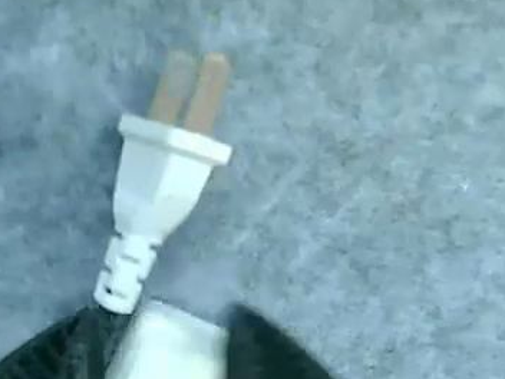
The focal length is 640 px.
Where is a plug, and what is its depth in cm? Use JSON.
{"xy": [168, 161], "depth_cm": 12.4}
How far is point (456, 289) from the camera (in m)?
0.14
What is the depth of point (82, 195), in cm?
13.9
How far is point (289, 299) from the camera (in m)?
0.14
